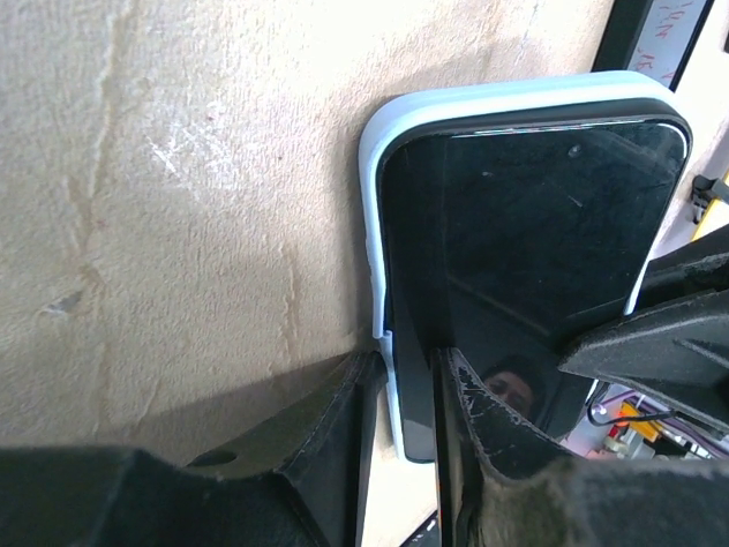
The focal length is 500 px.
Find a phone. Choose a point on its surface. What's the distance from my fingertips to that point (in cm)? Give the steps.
Where the fingertips would meet: pixel (405, 358), depth ≈ 14.8 cm
Phone: pixel (520, 172), depth ≈ 11.2 cm
Ahead = object depth − fingertip depth = 11.2 − 14.8 = -3.6 cm
Right of the fingertips ≈ 2.8 cm
Down from the fingertips ≈ -4.8 cm
Total distance = √(ahead² + right² + down²) = √((-3.6)² + 2.8² + (-4.8)²) = 6.6 cm
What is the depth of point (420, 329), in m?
0.141
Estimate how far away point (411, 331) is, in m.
0.141
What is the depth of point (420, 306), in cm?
13.5
